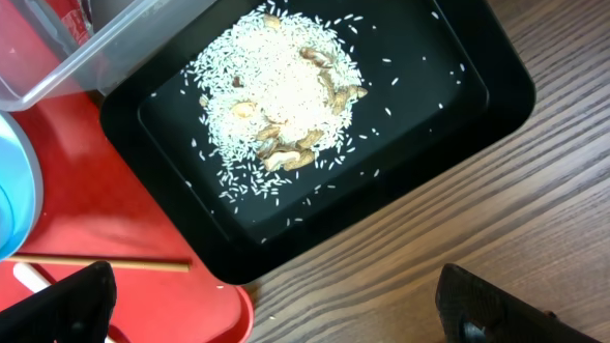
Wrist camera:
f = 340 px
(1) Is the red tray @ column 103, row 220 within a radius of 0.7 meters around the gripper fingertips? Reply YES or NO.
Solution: YES
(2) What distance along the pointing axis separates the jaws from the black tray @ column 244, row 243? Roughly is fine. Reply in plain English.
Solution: About 0.18 meters along the axis.
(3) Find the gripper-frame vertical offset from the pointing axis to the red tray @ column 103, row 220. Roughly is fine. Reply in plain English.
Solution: It's 0.12 meters down in the gripper's frame.
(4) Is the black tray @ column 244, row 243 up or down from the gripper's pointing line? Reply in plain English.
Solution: Move down.
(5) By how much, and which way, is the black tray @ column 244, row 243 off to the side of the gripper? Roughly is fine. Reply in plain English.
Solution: 0.03 meters to the left.
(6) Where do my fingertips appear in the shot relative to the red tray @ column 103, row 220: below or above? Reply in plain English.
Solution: The fingertips appear below the red tray @ column 103, row 220 in the shot.
